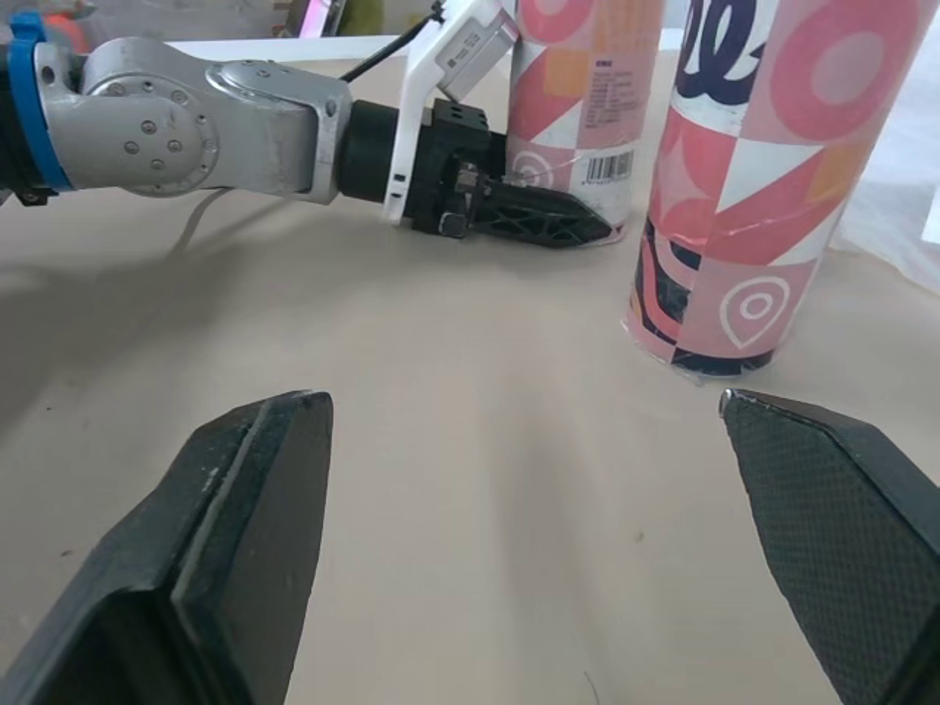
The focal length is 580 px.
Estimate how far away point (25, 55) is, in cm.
22.2
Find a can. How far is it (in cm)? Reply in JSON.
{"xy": [787, 84], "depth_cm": 15.9}
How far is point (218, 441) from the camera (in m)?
0.072
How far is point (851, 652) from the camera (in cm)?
6.8
